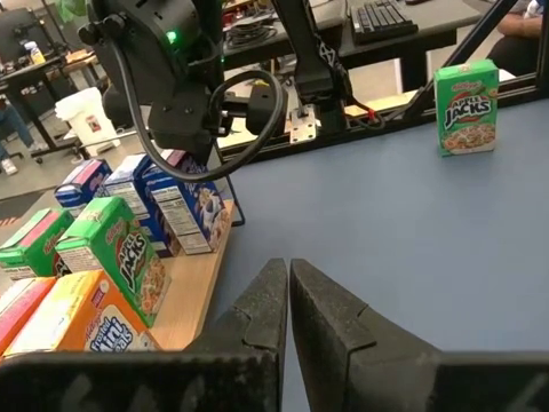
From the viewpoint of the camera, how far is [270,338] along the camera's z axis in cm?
6.2

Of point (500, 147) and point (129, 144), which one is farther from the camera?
point (129, 144)

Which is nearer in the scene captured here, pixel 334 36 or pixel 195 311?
pixel 195 311

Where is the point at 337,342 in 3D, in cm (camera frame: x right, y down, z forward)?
(1.1, 2.3, 6.3)

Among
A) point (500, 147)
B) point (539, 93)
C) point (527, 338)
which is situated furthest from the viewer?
point (539, 93)

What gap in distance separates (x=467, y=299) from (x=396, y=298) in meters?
0.064

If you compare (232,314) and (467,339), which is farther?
(467,339)

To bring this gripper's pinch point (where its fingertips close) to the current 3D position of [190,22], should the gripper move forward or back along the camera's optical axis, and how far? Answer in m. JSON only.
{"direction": "forward", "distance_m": 0.158}

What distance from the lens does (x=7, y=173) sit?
379.0 cm

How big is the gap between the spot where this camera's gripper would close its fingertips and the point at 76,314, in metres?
0.190

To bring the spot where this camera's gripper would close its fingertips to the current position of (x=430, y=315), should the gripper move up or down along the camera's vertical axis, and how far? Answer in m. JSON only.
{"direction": "down", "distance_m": 0.084}

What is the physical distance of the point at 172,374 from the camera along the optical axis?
3.5 centimetres

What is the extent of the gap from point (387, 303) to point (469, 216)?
0.538 feet

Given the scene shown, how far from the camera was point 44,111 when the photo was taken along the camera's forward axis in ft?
12.753

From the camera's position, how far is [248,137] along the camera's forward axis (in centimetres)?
81.5

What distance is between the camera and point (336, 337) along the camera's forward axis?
0.063 metres

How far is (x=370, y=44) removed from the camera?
0.986 m

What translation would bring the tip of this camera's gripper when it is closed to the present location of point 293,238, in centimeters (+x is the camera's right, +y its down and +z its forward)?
(2.1, 2.4, 39.7)

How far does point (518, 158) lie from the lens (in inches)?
20.57

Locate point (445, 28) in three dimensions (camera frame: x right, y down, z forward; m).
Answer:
(0.425, -0.443, 0.946)

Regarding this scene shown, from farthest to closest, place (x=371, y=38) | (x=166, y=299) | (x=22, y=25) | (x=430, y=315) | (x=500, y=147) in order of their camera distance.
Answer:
(x=22, y=25) > (x=371, y=38) > (x=500, y=147) > (x=166, y=299) > (x=430, y=315)

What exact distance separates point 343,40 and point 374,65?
5.312ft

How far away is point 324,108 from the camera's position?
67.9 cm

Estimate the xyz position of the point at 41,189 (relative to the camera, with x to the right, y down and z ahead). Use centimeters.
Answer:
(-213.0, -15.1, 325.6)

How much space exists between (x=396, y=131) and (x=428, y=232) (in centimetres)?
28.7

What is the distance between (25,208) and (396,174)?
332.0cm

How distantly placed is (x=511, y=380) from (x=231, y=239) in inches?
20.19
